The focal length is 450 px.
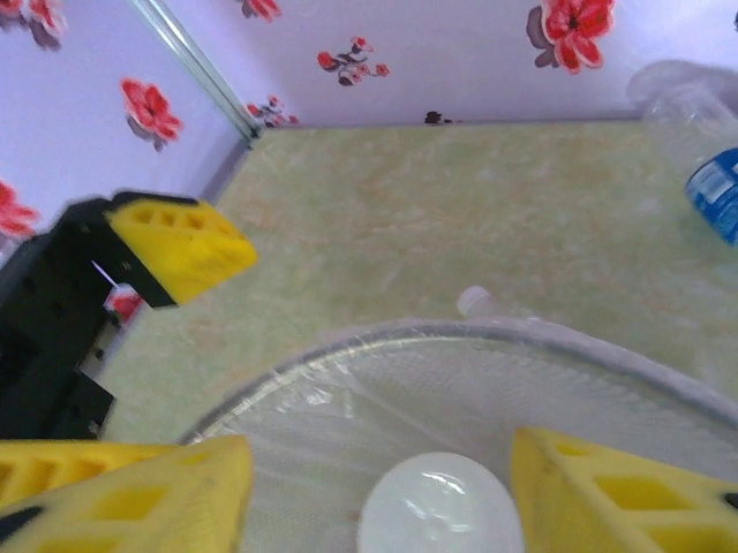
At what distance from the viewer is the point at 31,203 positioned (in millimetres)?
634

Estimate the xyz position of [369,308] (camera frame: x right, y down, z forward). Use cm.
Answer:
(-0.3, 3.6, 52.1)

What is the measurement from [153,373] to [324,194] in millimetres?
348

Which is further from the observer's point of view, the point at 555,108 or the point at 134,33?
the point at 134,33

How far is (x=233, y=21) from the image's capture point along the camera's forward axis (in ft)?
2.21

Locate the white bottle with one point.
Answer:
(436, 507)

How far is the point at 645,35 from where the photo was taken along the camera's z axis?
446mm

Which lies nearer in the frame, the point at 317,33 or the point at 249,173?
the point at 317,33

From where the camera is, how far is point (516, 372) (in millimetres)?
142

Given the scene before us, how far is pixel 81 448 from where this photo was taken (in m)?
0.13

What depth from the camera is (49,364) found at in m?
0.18

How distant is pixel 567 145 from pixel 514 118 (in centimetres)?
10.4

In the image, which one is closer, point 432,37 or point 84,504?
point 84,504

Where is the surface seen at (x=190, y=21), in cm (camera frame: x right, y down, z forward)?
(-29.1, -41.2, 71.4)

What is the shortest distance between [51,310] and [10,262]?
27mm

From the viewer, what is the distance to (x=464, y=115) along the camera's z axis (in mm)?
637

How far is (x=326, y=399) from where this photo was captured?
0.18 m

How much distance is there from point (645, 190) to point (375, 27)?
0.38 meters
